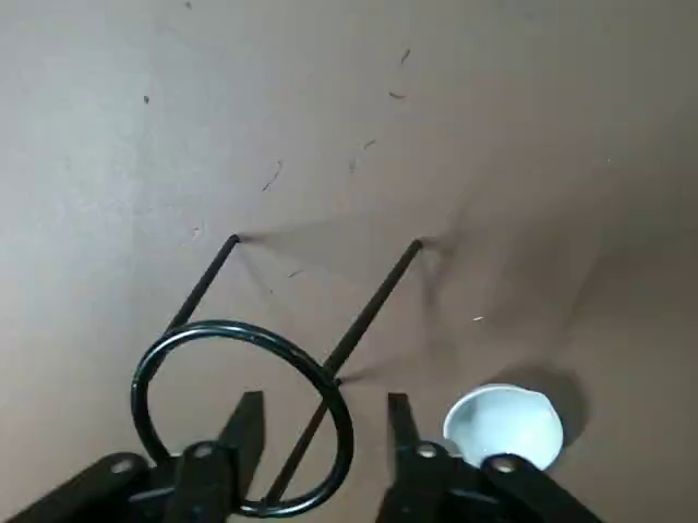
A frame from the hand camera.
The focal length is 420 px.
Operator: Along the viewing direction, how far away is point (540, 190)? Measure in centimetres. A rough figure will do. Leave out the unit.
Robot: 22
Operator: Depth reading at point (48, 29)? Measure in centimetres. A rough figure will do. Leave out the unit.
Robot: 24
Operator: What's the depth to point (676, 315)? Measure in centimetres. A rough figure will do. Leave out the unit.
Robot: 22
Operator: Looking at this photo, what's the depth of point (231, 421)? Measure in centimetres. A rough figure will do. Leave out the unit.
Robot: 13
